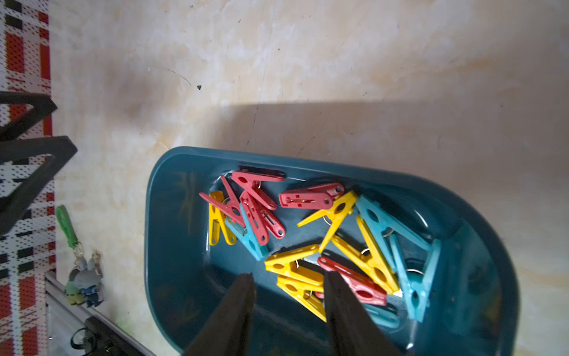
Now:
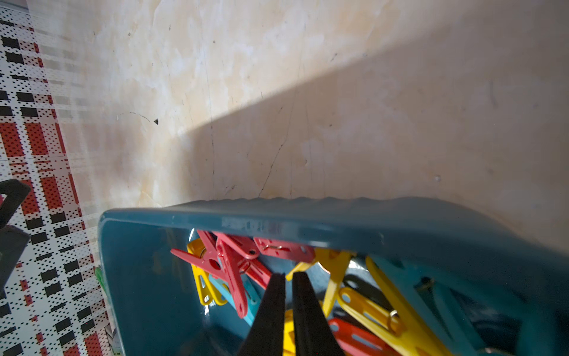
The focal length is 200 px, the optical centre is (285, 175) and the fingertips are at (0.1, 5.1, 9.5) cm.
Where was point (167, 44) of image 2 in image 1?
[232, 32]
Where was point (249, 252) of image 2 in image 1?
[267, 206]
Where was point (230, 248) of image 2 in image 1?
[254, 199]
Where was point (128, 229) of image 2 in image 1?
[187, 165]
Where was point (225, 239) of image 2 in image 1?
[251, 192]
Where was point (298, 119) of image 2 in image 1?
[331, 123]
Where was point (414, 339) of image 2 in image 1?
[374, 263]
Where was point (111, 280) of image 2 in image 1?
[152, 204]
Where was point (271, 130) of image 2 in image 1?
[309, 125]
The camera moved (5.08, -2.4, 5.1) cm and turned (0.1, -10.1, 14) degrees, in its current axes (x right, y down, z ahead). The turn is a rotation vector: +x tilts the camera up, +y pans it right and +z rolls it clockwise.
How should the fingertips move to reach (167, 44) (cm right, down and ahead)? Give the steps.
Same point in image 1: (232, 32)
Lens distortion: small
Corrected for the turn = (232, 32) rotated by (-0.1, 10.1, -14) degrees = (237, 51)
Parallax in x = 237 - 167 = 70 px
Pixels from centre = 237 - 285 = -48 px
Depth = (focal length * move right - pixels from centre * move ahead) / parallax = (200 * 5.08 - (-48) * 5.1) / 70 = (1016 - (-244.8)) / 70 = 1260.8 / 70 = 18.0 cm
Right of the camera: about -10.7 cm
Down from the camera: about -11.1 cm
From the fingertips = (right, down, depth) - fingertips = (-10.7, -11.1, 18.0) - (0.1, 5.1, 9.5) = (-10.8, -16.2, 8.5) cm
Would the fingertips close on that exact spot? no
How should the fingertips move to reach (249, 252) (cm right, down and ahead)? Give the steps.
Same point in image 1: (267, 206)
Lens distortion: small
Corrected for the turn = (267, 206) rotated by (-0.1, 10.1, -14) degrees = (310, 206)
Parallax in x = 310 - 249 = 61 px
Pixels from centre = 310 - 285 = 25 px
Depth = (focal length * move right - pixels from centre * move ahead) / parallax = (200 * 5.08 - 25 * 5.1) / 61 = (1016 - 127.5) / 61 = 888.5 / 61 = 14.6 cm
Right of the camera: about -2.6 cm
Down from the camera: about 5.2 cm
From the fingertips = (right, down, depth) - fingertips = (-2.6, 5.2, 14.6) - (0.1, 5.1, 9.5) = (-2.7, 0.1, 5.1) cm
Would the fingertips close on that exact spot? no
